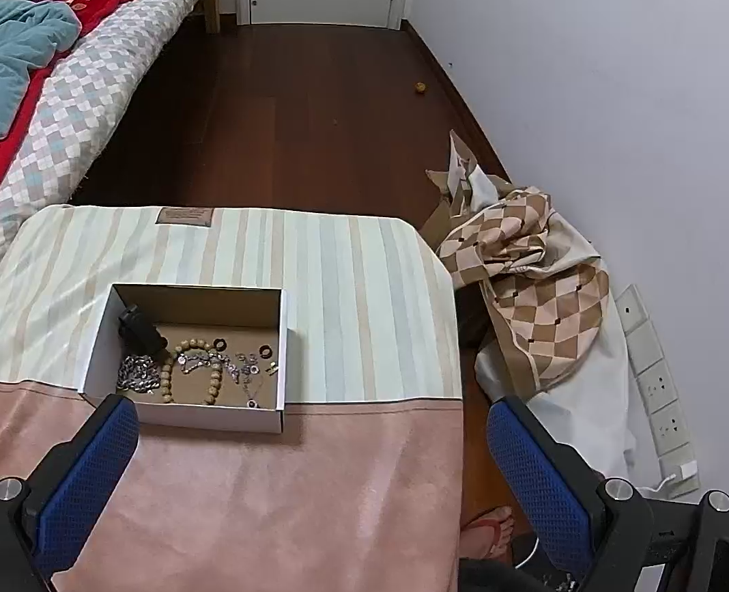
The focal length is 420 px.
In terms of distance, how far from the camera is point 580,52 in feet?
2.666

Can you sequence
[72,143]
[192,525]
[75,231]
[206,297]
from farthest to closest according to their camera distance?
[72,143], [75,231], [206,297], [192,525]

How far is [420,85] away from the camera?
1.651 m

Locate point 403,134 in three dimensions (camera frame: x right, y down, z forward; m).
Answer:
(0.155, -0.587, 1.468)

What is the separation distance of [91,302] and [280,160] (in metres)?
0.985

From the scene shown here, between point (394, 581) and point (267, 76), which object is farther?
point (267, 76)

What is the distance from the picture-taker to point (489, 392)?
86.1 centimetres

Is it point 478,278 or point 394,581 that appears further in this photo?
point 478,278

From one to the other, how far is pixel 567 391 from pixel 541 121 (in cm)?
73.9

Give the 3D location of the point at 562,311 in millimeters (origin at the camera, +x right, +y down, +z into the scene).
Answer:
(401, 34, 786)

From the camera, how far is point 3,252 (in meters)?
0.426

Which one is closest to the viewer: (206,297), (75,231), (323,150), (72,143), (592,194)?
(206,297)

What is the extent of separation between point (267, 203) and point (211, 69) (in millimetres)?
948

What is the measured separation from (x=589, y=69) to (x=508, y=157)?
477mm

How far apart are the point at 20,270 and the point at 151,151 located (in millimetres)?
978

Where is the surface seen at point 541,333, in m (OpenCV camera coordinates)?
(0.350, 0.075, 0.776)

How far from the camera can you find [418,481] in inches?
14.76

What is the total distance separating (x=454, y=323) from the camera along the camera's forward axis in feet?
1.572

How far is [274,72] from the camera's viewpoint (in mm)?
1634

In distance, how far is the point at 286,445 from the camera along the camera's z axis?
0.374 metres

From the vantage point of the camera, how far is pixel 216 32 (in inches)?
73.19

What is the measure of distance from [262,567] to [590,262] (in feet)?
2.522

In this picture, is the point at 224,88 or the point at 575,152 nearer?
the point at 575,152
